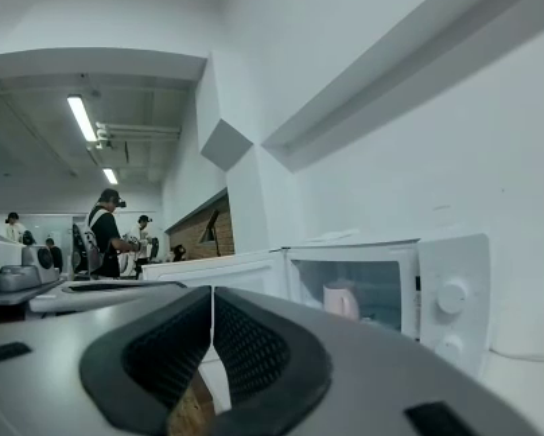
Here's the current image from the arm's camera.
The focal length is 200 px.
[INFO] pixel [78, 199] depth value: 376.3 cm.
[INFO] farthest of pixel [317, 272] and pixel [116, 315]: Pixel [317, 272].
[INFO] camera-to-pixel [298, 96] distance: 70.9 cm.
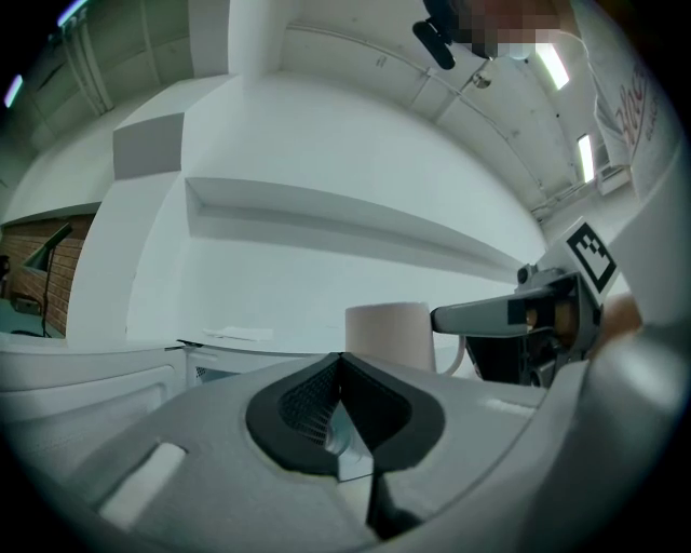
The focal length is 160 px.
[INFO] pixel [441, 148] depth value: 107.0 cm.
[INFO] camera-to-pixel [309, 306] distance: 57.4 cm.
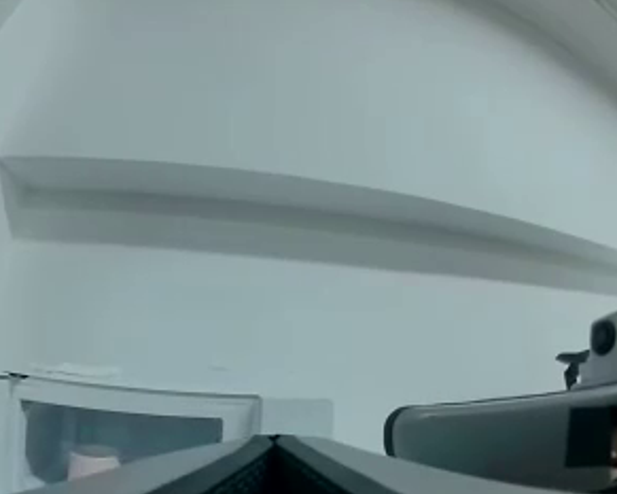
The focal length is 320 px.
[INFO] pixel [244, 452] depth value: 8.7 cm.
[INFO] camera-to-pixel [304, 361] distance: 77.3 cm.
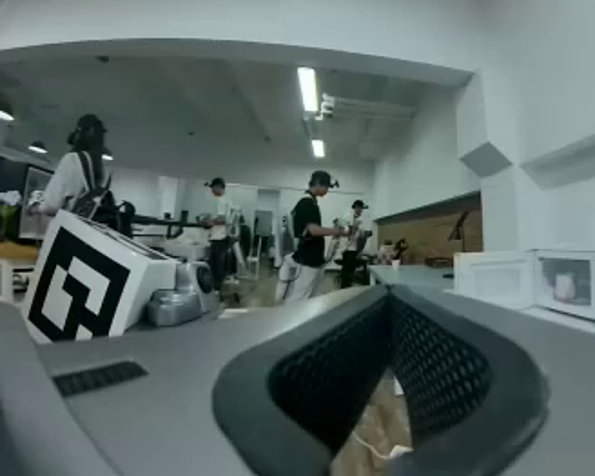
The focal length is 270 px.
[INFO] pixel [525, 307] depth value: 90.9 cm.
[INFO] camera-to-pixel [467, 69] distance: 128.9 cm.
